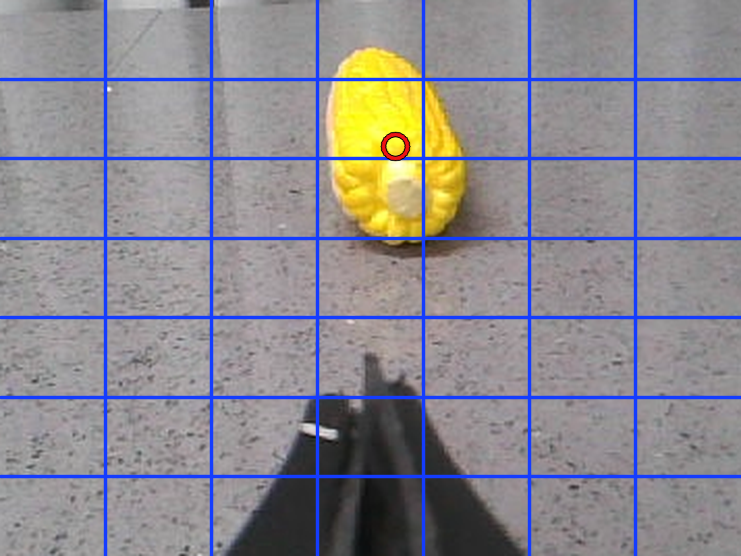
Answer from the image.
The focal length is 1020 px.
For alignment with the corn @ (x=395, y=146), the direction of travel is right.
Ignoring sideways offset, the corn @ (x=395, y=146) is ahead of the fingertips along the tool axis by 24 centimeters.
